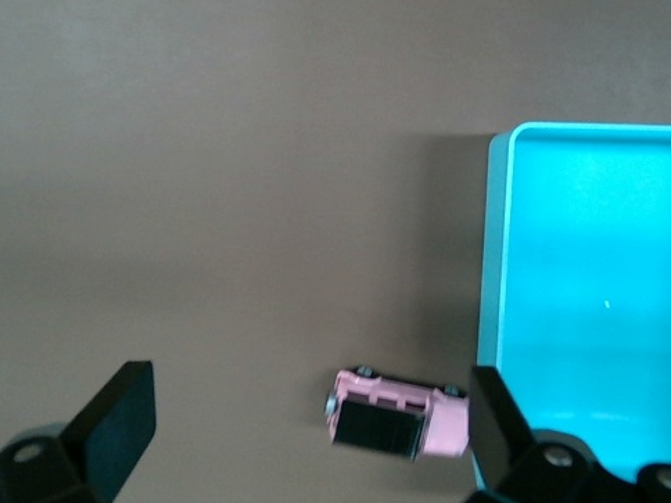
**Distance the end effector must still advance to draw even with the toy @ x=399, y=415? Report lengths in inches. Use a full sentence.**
The forward offset of the toy @ x=399, y=415 from the gripper's fingertips along the tool axis is 10.2 in.

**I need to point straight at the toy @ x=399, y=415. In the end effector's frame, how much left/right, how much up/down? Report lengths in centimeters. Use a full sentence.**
The in-plane displacement from the gripper axis to the toy @ x=399, y=415 amounts to 5.3 cm right and 16.4 cm down.

